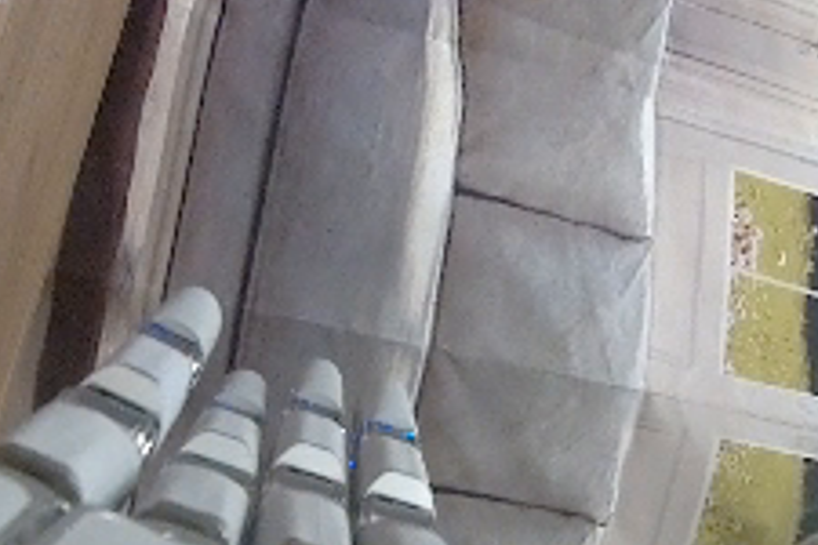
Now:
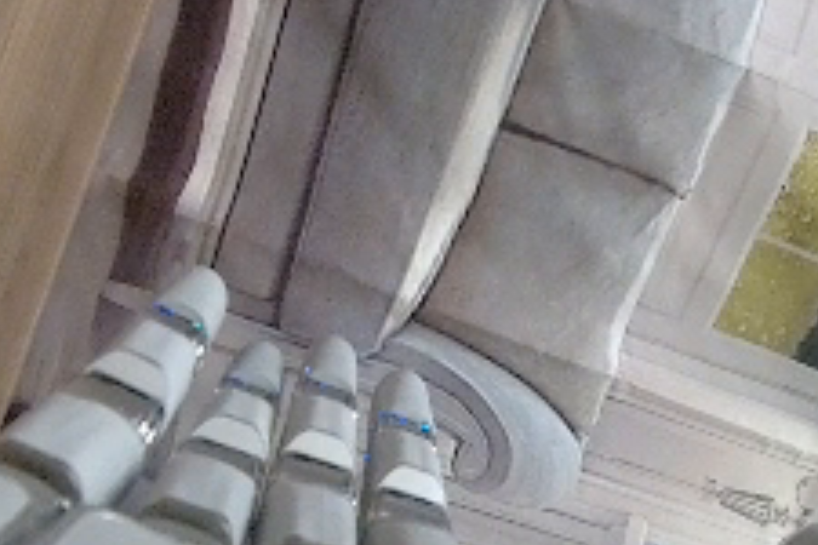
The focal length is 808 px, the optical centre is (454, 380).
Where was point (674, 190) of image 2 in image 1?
[594, 520]
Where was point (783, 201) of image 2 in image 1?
[710, 514]
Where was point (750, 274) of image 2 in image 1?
out of view
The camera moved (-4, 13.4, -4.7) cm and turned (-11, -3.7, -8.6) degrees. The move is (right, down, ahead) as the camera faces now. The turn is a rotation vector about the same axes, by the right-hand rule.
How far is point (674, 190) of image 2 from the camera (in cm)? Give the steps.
Same point in image 1: (594, 520)
Lens distortion: small, but non-square pixels can throw off triangulation
Estimated depth ≈ 62.7 cm
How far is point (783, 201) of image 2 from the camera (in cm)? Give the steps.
Same point in image 1: (710, 514)
Lens distortion: small, but non-square pixels can throw off triangulation
Estimated depth ≈ 62.1 cm
